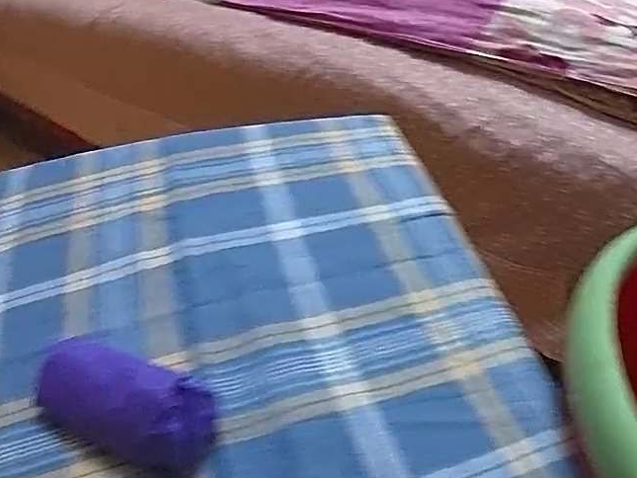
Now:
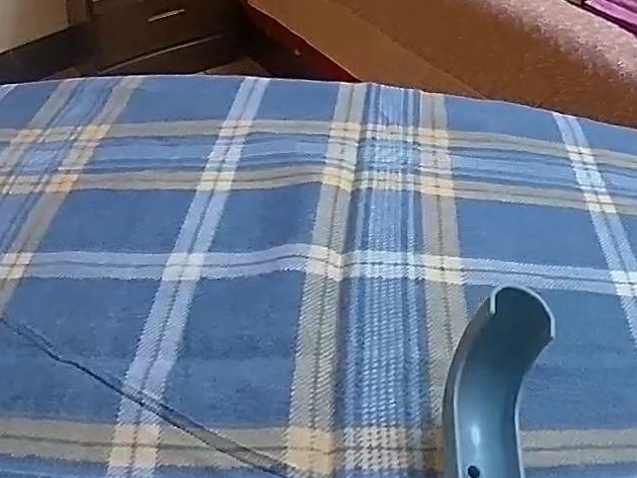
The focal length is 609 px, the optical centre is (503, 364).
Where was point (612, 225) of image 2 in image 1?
[4, 259]
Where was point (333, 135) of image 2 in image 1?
out of view
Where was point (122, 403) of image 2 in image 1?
out of view
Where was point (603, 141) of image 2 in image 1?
[40, 180]
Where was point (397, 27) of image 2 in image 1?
[83, 73]
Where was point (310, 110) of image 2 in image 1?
out of view
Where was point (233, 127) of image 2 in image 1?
out of view
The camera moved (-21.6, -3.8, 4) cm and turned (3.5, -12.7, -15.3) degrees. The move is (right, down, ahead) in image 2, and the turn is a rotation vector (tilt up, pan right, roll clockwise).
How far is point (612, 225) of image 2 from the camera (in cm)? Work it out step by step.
Match in image 1: (4, 259)
Lens distortion: too large to triangulate
Depth: about 23.5 cm
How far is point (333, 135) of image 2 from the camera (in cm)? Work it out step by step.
Match in image 1: out of view, so can't triangulate
Depth: about 23.3 cm
